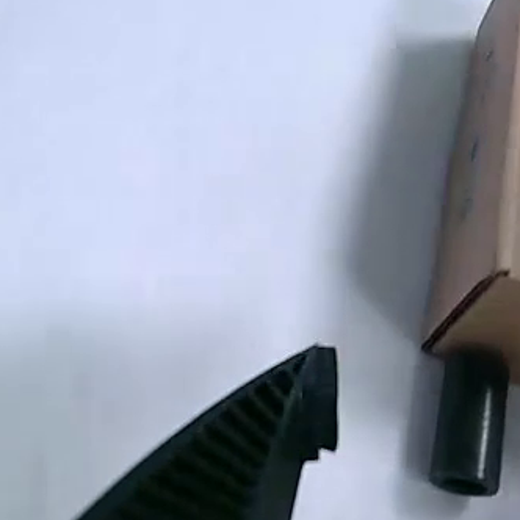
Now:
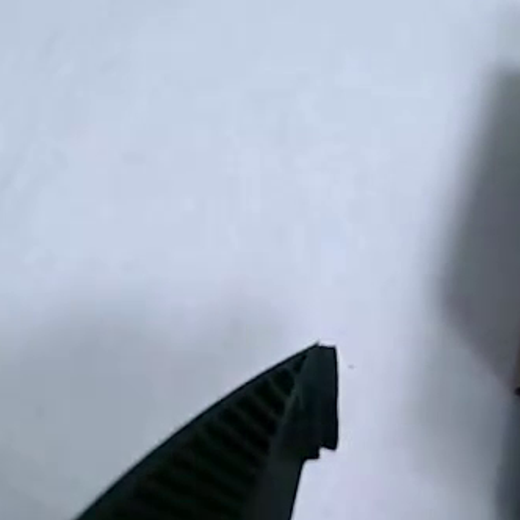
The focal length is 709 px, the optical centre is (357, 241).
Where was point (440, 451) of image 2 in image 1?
[351, 412]
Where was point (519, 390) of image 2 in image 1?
[424, 347]
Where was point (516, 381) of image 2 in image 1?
[421, 339]
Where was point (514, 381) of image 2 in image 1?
[420, 339]
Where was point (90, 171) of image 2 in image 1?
out of view
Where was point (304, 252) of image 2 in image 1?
[208, 234]
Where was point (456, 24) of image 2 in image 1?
[354, 4]
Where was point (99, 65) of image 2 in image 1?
out of view
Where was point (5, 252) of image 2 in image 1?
out of view
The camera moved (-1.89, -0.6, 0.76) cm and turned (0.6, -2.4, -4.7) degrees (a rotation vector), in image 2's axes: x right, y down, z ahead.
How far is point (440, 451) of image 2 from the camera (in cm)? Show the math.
Match in image 1: (351, 412)
Lens distortion: small
With the camera's turn undone = (351, 412) rotated by (-0.6, 2.4, 4.7) degrees = (366, 420)
Shift in x = 366 − 440 = -74 px
Pixels from centre = 366 − 357 = 9 px
Depth = (focal length × move right − pixels from centre × move ahead) / shift = (709 × (-1.89) − 9 × 0.76) / (-74) = (-1340.01 − 6.84) / (-74) = -1346.85 / (-74) = 18.2 cm
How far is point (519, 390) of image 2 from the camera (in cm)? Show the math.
Match in image 1: (424, 347)
Lens distortion: small
With the camera's turn undone = (424, 347) rotated by (-0.6, 2.4, 4.7) degrees = (445, 361)
Shift in x = 445 − 519 = -74 px
Pixels from centre = 445 − 357 = 88 px
Depth = (focal length × move right − pixels from centre × move ahead) / shift = (709 × (-1.89) − 88 × 0.76) / (-74) = (-1340.01 − 66.88) / (-74) = -1406.89 / (-74) = 19.0 cm
